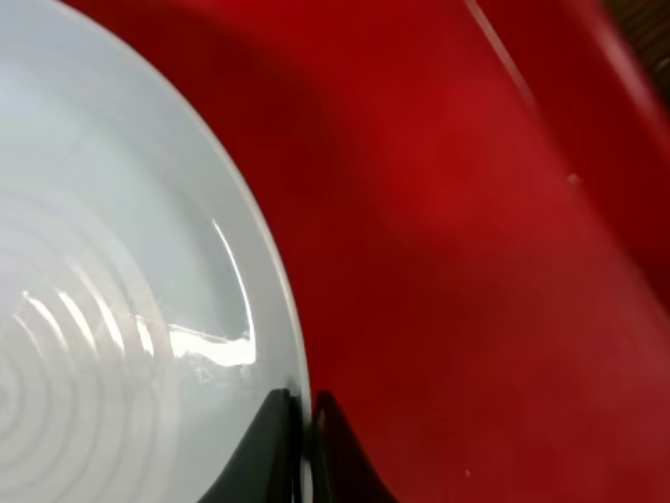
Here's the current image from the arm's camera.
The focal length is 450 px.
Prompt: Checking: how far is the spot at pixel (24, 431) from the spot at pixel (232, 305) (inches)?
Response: 3

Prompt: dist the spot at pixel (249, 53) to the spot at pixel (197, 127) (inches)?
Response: 1

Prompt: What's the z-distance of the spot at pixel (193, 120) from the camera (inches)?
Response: 4

